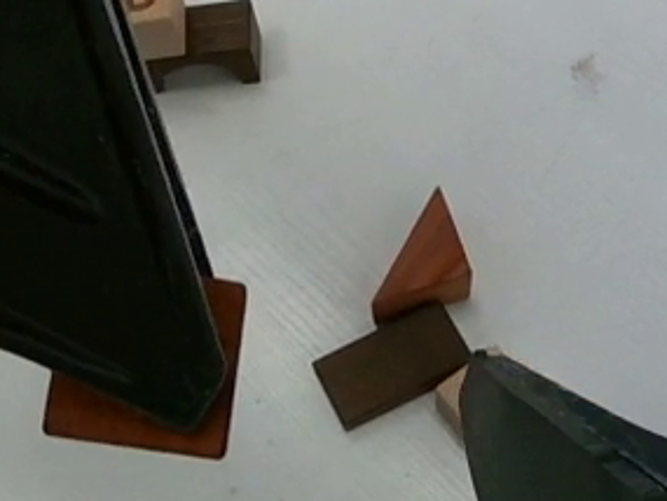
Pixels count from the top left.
the spot at (647,246) range from camera = 16.0 in
the spot at (443,335) range from camera = 15.1 in
the spot at (497,43) range from camera = 17.7 in
the spot at (609,162) range from camera = 16.6 in
the spot at (445,495) range from camera = 14.7 in
